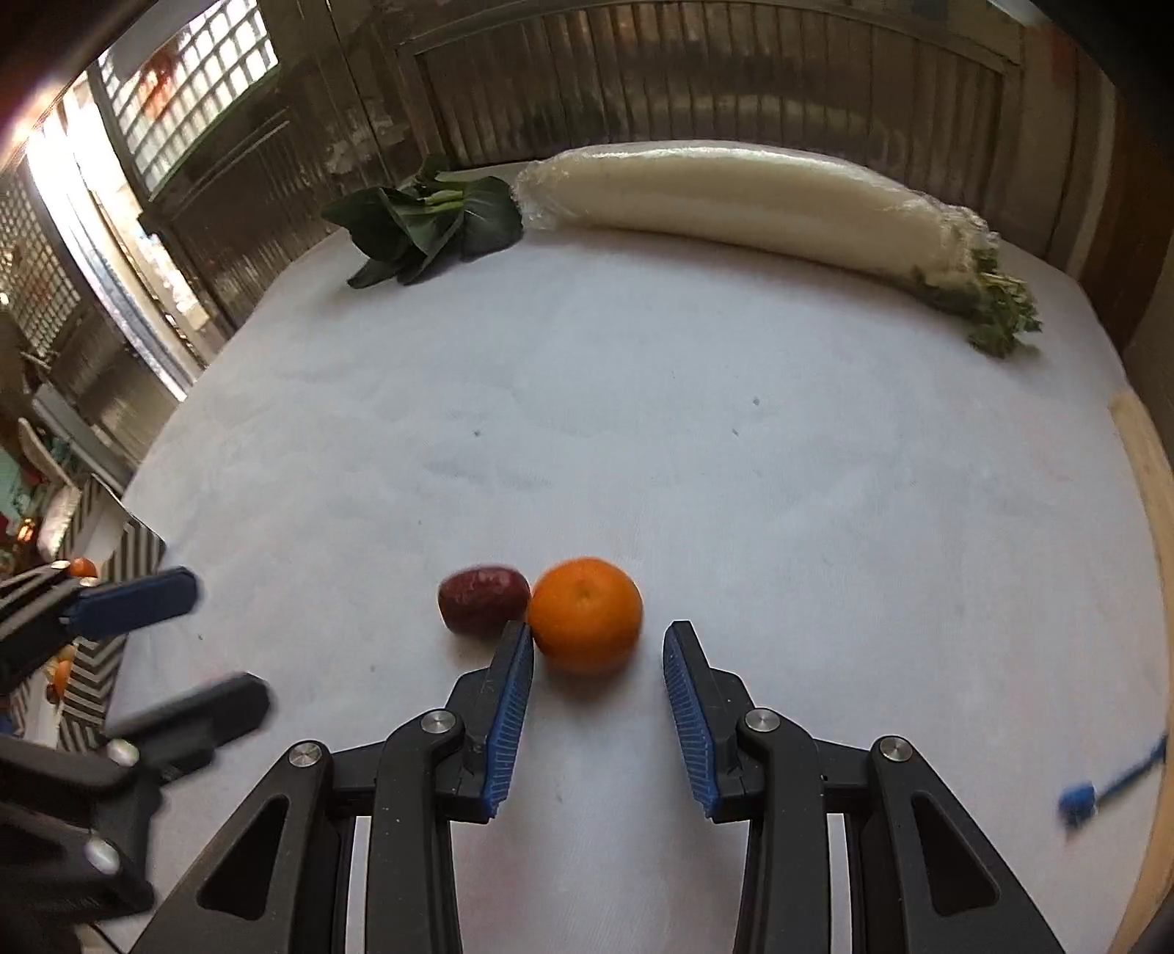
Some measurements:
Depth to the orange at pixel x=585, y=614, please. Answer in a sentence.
It's roughly 0.113 meters from the lens.
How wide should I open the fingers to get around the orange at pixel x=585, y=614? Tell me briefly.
Just about 0.030 meters.
